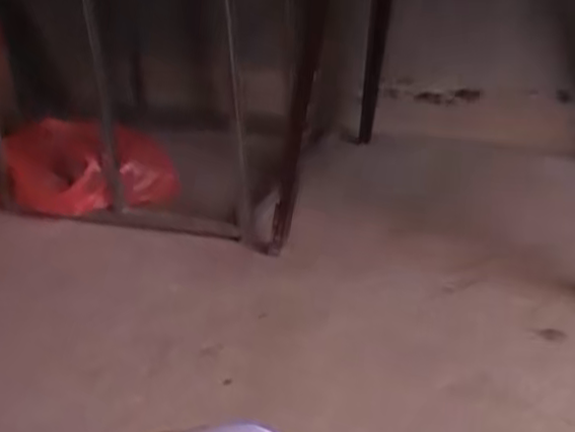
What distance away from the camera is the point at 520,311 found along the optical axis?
4.163 ft

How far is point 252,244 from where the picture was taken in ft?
4.893

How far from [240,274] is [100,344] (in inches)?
11.47

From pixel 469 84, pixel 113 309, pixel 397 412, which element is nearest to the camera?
pixel 397 412

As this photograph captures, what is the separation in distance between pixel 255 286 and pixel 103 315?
0.282 meters

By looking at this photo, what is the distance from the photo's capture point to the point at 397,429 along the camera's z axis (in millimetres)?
1027

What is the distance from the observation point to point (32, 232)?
1.564 metres

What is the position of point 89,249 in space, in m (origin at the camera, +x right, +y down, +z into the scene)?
(-0.411, 0.071, 1.509)

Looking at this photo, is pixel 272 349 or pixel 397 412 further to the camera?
pixel 272 349

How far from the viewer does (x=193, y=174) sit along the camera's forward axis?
1.802 meters

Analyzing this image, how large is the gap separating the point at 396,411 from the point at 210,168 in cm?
86.8

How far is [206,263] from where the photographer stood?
1440 mm

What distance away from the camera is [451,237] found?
5.042 ft

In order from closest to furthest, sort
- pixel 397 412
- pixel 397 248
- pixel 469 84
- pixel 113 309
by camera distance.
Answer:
pixel 397 412
pixel 113 309
pixel 397 248
pixel 469 84

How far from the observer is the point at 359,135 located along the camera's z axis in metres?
1.920

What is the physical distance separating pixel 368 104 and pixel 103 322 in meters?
0.851

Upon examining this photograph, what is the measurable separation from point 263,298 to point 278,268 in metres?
0.142

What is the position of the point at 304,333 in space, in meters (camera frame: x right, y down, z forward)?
(0.029, 0.196, 1.214)

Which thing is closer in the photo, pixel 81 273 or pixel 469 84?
pixel 81 273

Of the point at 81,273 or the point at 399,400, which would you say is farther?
the point at 81,273

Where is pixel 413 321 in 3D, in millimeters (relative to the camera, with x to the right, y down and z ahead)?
(214, 180, 1240)

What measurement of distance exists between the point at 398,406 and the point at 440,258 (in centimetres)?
44.6

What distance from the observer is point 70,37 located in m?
1.409
